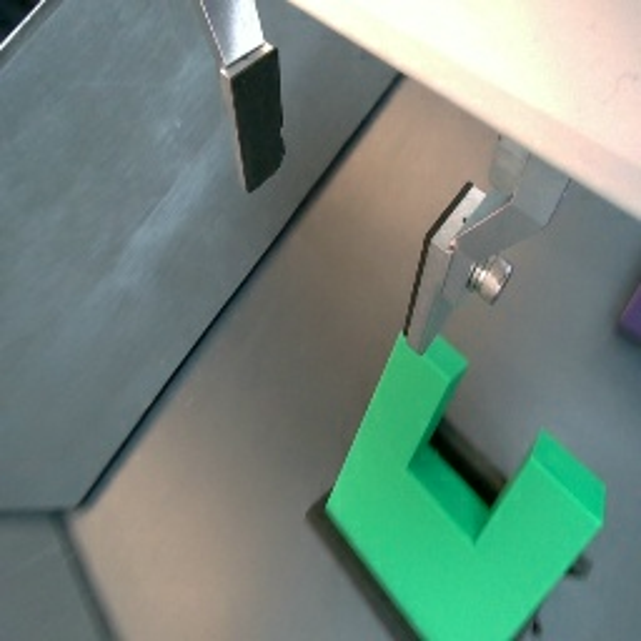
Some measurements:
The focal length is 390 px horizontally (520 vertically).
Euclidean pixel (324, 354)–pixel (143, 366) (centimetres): 14.6
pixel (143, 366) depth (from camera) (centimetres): 31.4
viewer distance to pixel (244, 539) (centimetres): 27.4
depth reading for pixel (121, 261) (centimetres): 30.4
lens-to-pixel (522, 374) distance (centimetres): 26.4
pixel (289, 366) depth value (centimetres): 30.7
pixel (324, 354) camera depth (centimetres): 30.4
